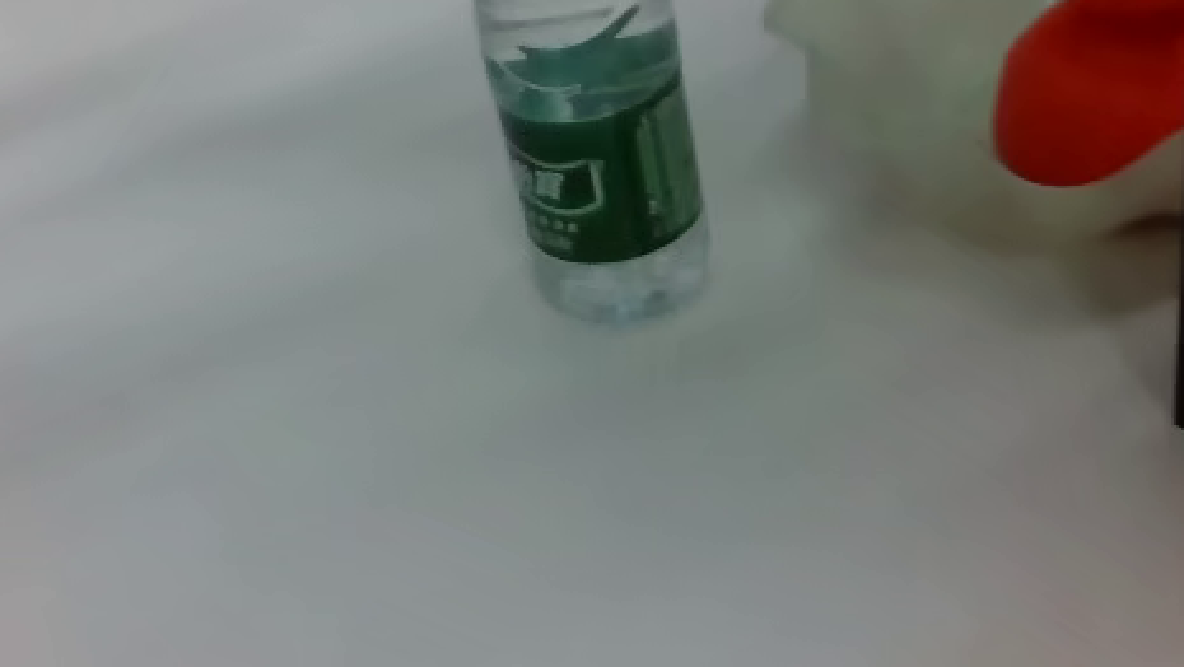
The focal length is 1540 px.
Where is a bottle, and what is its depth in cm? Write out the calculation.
Location: (574, 3)
Endpoints: (488, 66), (676, 32)
Size in pixels = √((676 - 488)² + (66 - 32)²) = 191 px
Physical size ≈ 5.7 cm
Distance = focal length × physical size / size in pixels = 1540 × 5.7 / 191 = 46.0 cm
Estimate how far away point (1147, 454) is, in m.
0.419
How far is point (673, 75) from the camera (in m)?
0.466
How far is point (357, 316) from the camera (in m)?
0.539
